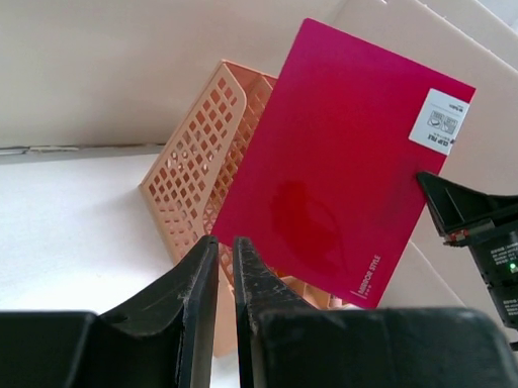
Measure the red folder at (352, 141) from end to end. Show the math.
Actual size ≈ 30.5 cm
Edge pixels: (293, 275), (391, 53)
Size in the image = sqrt((391 - 293)^2 + (275 - 53)^2) = 243 px
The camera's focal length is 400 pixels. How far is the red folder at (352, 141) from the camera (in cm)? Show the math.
Distance from the camera = focal length * actual size / size in the image = 400 * 30.5 / 243 = 50.2 cm
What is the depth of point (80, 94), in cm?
60.4
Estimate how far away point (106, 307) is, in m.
0.512
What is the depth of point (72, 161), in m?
0.649
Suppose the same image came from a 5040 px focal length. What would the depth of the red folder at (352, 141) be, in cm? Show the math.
Distance from the camera = focal length * actual size / size in the image = 5040 * 30.5 / 243 = 632.6 cm
